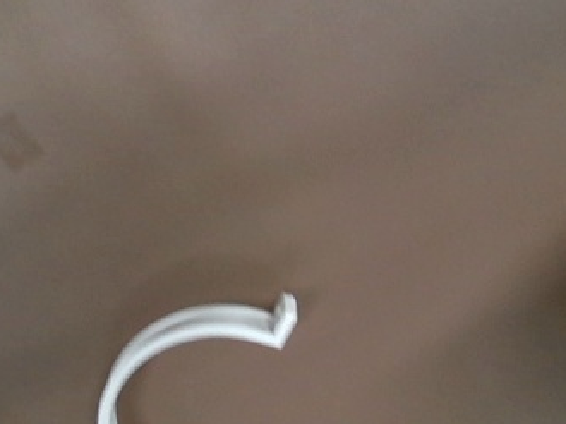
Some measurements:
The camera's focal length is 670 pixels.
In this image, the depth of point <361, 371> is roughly 444 millimetres.
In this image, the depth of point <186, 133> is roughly 385 millimetres.
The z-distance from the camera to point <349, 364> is 442 millimetres.
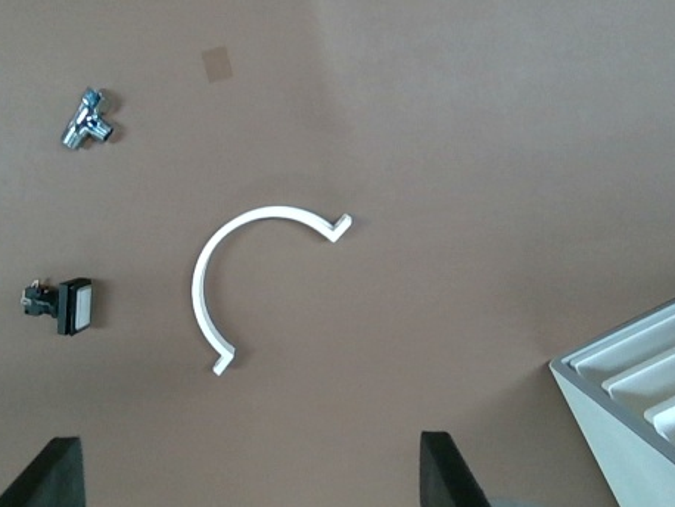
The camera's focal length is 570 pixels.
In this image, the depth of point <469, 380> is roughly 593 millimetres.
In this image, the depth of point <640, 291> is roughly 592 millimetres.
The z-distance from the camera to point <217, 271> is 554 millimetres.
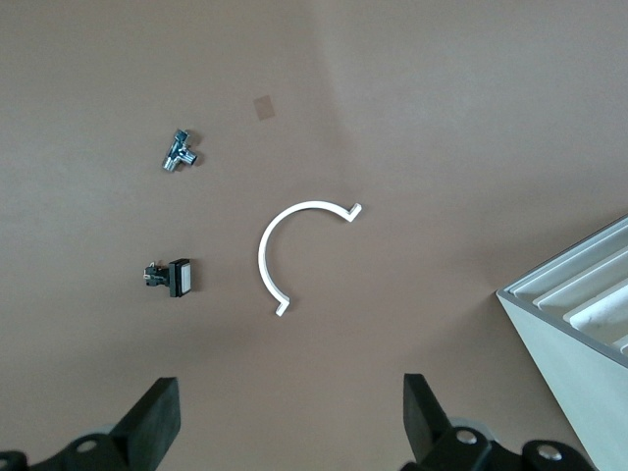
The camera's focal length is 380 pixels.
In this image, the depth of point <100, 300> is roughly 561 millimetres.
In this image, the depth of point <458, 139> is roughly 545 millimetres.
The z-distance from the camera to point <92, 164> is 532 millimetres.
